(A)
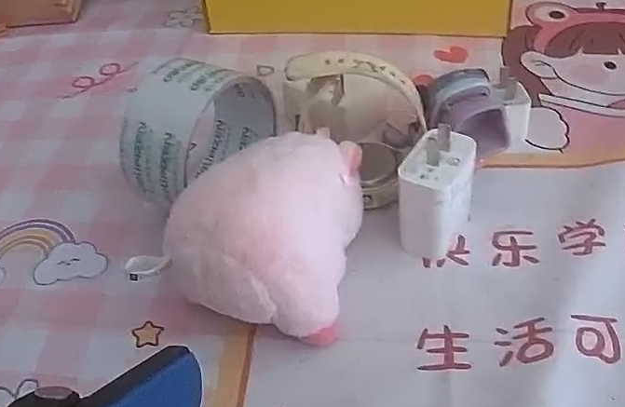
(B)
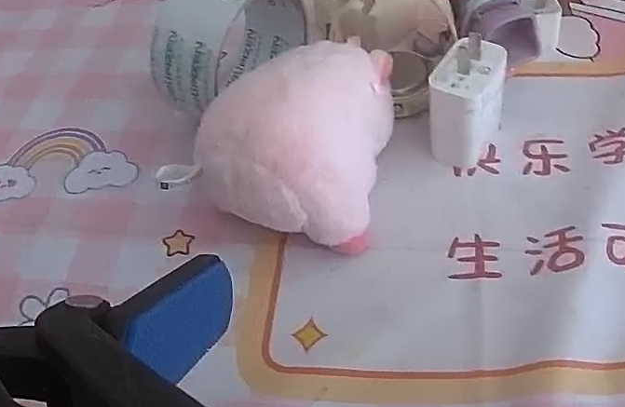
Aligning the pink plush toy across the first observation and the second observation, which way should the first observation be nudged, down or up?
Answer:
up
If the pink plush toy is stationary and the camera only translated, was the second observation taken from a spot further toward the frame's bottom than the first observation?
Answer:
yes
